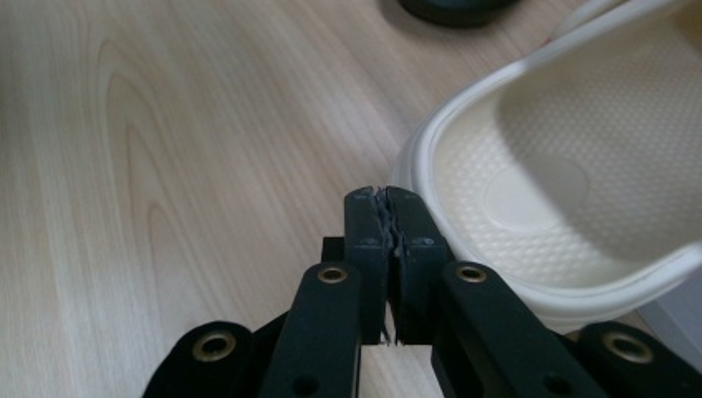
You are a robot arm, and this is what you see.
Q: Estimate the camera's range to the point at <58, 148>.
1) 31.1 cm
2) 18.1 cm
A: 2
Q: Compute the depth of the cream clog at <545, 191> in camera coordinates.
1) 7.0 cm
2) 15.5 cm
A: 2
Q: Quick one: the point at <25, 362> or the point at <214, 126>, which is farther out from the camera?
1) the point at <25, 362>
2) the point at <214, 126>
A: 2
